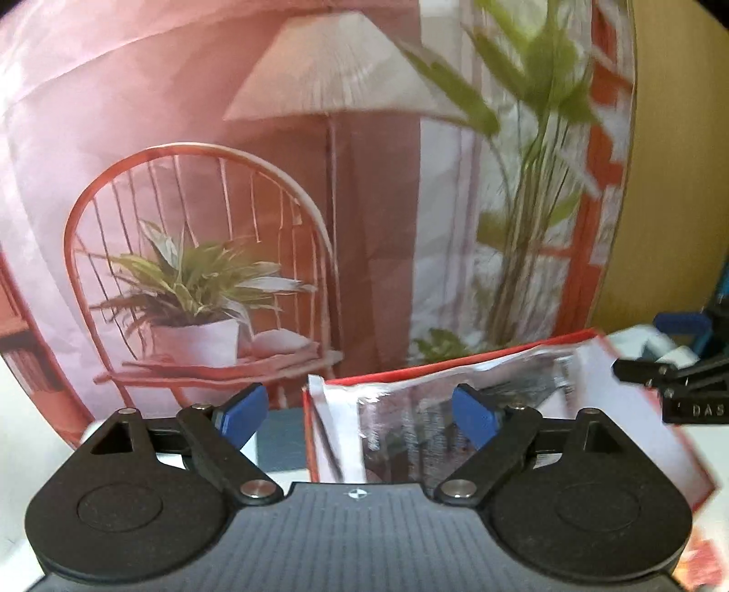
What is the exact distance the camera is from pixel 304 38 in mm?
275

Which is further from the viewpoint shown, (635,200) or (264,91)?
(635,200)

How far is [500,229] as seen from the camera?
17.66 inches

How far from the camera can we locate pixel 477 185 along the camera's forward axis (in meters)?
0.41

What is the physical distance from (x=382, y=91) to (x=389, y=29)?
0.08 meters

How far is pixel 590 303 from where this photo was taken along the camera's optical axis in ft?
1.60

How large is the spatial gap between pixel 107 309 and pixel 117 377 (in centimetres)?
14.3

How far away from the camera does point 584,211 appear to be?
41.1 centimetres

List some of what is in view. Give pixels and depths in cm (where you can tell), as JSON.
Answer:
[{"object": "yellow-brown wall", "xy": [675, 182]}, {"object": "flat red-edged packet", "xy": [547, 410]}, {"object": "big soft cushion", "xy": [228, 137], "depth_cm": 32.4}, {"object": "white tabletop", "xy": [18, 410]}]

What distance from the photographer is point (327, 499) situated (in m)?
0.06

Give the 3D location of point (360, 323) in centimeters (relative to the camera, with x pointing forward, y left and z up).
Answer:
(49.8, -0.3, -2.8)

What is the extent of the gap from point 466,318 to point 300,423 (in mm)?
312

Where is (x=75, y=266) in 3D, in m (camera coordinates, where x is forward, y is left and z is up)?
(0.354, 0.398, 0.054)

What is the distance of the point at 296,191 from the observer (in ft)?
1.24

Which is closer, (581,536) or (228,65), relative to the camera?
(581,536)

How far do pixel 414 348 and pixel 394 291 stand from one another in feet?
0.38

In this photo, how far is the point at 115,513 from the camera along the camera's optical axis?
1.61 inches

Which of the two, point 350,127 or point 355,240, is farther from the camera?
point 355,240
